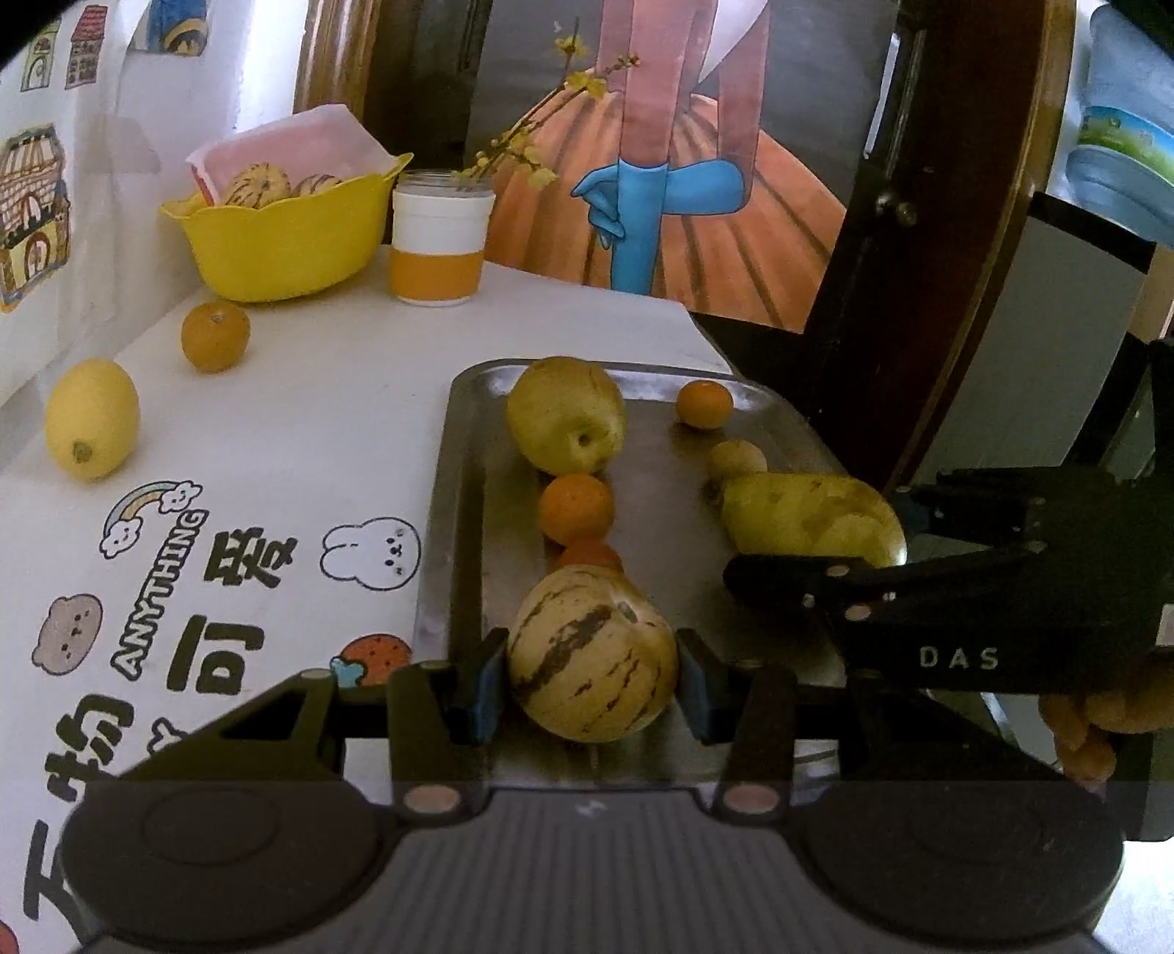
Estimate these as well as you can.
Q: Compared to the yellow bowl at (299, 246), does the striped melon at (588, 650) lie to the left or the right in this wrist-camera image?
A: right
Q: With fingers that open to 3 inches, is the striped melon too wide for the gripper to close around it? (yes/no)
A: no
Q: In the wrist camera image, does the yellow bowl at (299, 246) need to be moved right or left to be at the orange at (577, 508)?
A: right
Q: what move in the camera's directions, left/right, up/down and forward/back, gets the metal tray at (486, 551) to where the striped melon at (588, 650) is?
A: 1.5 inches right; 0.6 inches down; 3.3 inches back
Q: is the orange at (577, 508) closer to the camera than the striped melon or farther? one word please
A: farther
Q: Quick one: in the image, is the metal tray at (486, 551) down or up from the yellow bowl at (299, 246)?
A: down
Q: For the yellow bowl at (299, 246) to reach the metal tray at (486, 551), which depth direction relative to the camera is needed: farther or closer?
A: closer
